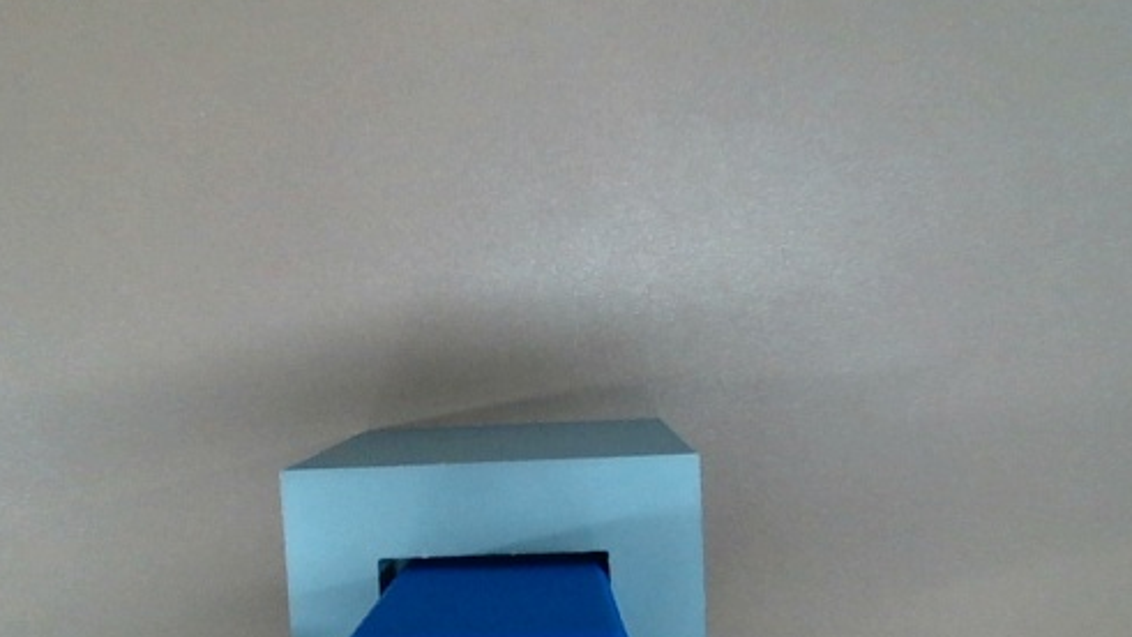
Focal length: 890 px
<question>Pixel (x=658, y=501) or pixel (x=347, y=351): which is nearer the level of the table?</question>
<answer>pixel (x=347, y=351)</answer>
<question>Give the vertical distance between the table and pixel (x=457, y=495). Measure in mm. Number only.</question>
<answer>77</answer>
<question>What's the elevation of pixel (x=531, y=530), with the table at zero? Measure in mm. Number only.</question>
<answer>78</answer>
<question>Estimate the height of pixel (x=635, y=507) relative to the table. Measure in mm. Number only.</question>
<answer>79</answer>
